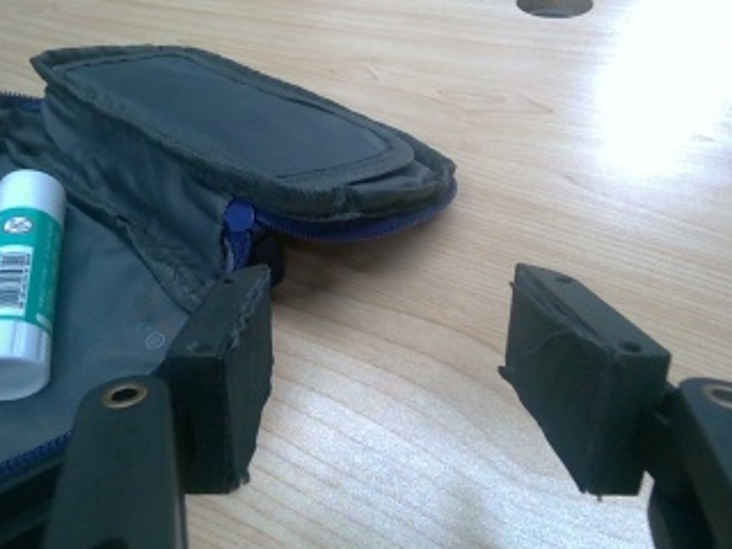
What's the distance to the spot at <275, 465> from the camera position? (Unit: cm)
15.2 centimeters
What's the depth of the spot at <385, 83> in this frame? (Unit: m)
0.288 meters
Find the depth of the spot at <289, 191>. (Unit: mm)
157 millimeters
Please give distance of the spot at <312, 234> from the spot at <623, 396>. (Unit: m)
0.112 meters
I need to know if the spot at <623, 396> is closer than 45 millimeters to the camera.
No
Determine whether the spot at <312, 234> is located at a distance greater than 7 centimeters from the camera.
Yes
